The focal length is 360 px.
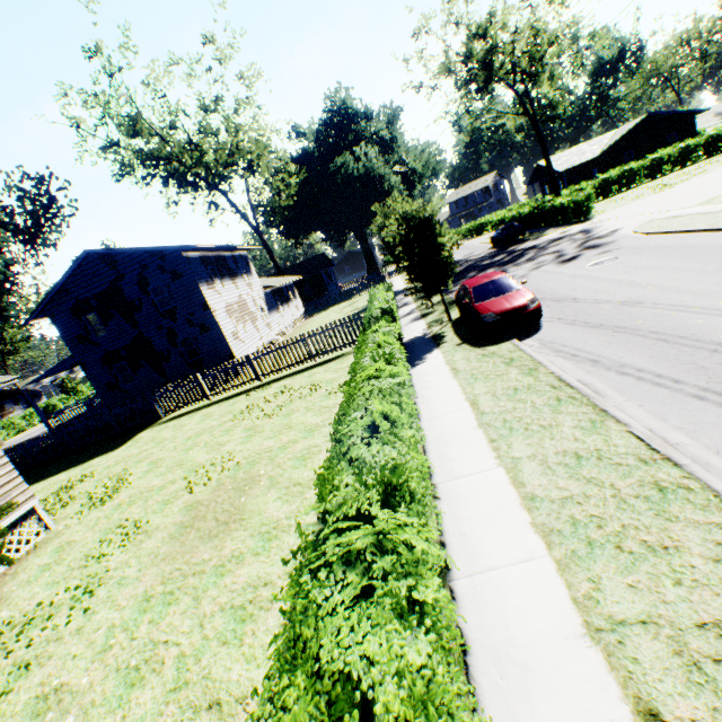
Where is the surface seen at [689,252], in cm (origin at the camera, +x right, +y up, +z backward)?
(1107, 366, -1215)

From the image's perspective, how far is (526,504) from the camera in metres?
4.85

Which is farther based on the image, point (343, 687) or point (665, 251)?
point (665, 251)

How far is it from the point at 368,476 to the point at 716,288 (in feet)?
34.0

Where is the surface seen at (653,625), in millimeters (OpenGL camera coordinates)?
(2534, -2290, -3125)

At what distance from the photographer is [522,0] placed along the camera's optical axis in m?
27.8

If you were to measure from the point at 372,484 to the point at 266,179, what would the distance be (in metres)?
50.3

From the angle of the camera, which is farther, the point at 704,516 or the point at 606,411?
the point at 606,411

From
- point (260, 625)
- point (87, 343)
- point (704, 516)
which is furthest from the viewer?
point (87, 343)

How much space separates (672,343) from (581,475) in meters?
4.52

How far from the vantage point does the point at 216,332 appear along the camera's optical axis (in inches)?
890

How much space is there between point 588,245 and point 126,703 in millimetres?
23692

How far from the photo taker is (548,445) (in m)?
5.78

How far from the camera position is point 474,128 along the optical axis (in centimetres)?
4181

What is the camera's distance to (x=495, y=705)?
304 centimetres

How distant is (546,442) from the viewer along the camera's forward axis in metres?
5.85

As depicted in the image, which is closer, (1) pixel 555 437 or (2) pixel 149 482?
(1) pixel 555 437

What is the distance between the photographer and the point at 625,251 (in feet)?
50.8

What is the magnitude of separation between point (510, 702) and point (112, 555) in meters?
8.60

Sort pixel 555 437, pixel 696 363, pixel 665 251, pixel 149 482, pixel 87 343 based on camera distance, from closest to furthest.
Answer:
1. pixel 555 437
2. pixel 696 363
3. pixel 149 482
4. pixel 665 251
5. pixel 87 343

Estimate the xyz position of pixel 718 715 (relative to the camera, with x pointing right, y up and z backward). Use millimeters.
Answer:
(2494, -2478, -2521)

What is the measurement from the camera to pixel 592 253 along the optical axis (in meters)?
17.4

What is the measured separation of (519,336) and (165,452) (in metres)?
13.3
